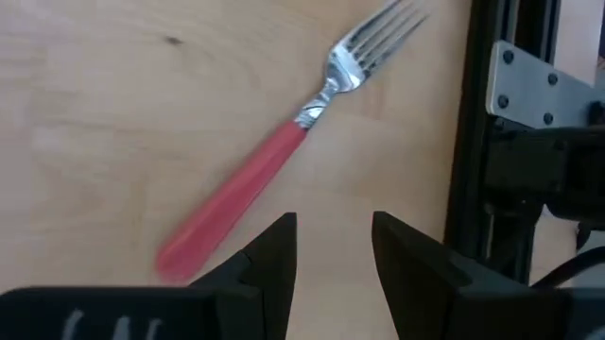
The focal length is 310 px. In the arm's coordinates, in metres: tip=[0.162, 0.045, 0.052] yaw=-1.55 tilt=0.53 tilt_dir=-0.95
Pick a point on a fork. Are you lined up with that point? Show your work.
Fork: at (283, 150)
Where the gripper would land: (273, 197)
Error right in the image ≈ 0.004 m
Error up in the image ≈ 0.026 m
Image right, in the arm's axes = (cos(yaw), sin(yaw)) = (cos(-1.55), sin(-1.55)) = (0.021, -1.000)
Image up, in the arm's axes = (-sin(yaw), cos(yaw)) = (1.000, 0.021)
Move = error right × image right + error up × image up = 0.004 × (0.021, -1.000) + 0.026 × (1.000, 0.021) = (0.026, -0.003) m
New position = tip + move = (0.162, 0.045) + (0.026, -0.003) = (0.188, 0.042) m
Distance to move = √(0.026² + (-0.003)²) = 0.026 m
Lined up (within 0.02 m)? 0.026 ≥ 0.02, so no
